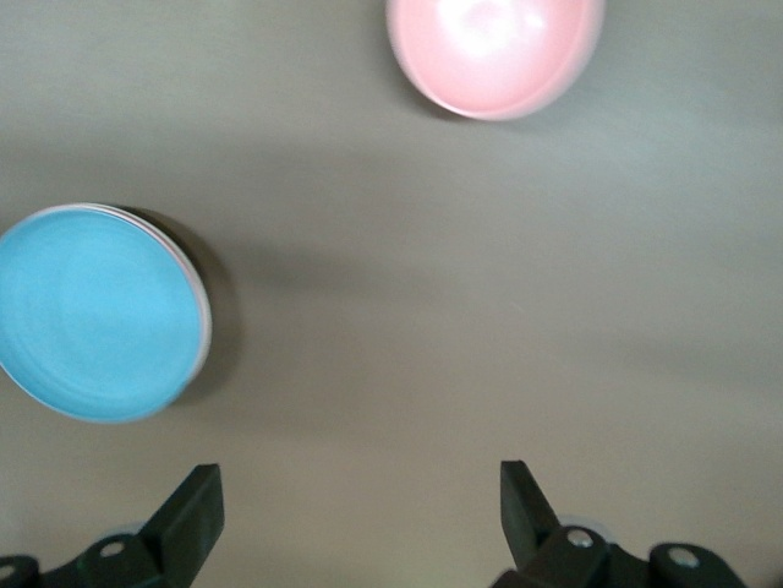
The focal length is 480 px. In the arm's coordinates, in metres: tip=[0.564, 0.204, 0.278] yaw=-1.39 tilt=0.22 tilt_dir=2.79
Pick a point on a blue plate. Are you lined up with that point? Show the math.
Blue plate: pixel (107, 325)
Going straight down, the gripper lands at: (413, 268)
Gap right in the picture: about -0.289 m
Gap up in the picture: about -0.052 m
Picture right, in the arm's axes = (cos(yaw), sin(yaw)) = (cos(-1.39), sin(-1.39)) = (0.180, -0.984)
Picture up, in the arm's axes = (-sin(yaw), cos(yaw)) = (0.984, 0.180)
Move = gap right * picture right + gap up * picture up = -0.289 * (0.180, -0.984) + (-0.052) * (0.984, 0.180) = (-0.103, 0.275) m
New position = tip + move = (0.564, 0.204) + (-0.103, 0.275) = (0.461, 0.479) m
Distance to move = sqrt((-0.103)^2 + 0.275^2) = 0.294 m
Lined up (within 0.02 m)? 0.294 >= 0.02, so no
